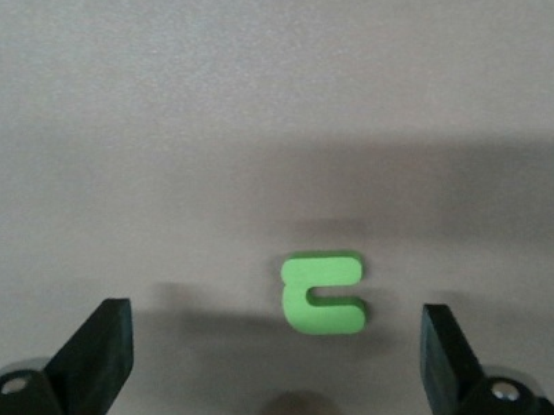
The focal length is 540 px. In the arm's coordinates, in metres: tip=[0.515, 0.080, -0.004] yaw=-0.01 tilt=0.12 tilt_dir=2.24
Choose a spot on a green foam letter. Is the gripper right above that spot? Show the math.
Green foam letter: at (316, 316)
Spot straight below the gripper: (278, 327)
Offset right in the picture ≈ 0.013 m
Offset up in the picture ≈ 0.006 m
Picture right, in the arm's axes = (cos(yaw), sin(yaw)) = (cos(-0.01), sin(-0.01)) = (1.000, -0.010)
Picture up, in the arm's axes = (-sin(yaw), cos(yaw)) = (0.010, 1.000)
Move = offset right · picture right + offset up · picture up = 0.013 · (1.000, -0.010) + 0.006 · (0.010, 1.000) = (0.013, 0.006) m
New position = tip + move = (0.515, 0.080) + (0.013, 0.006) = (0.528, 0.086) m
Length of the move = √(0.013² + 0.006²) = 0.014 m
Lined up (within 0.02 m)? 0.014 < 0.02, so yes
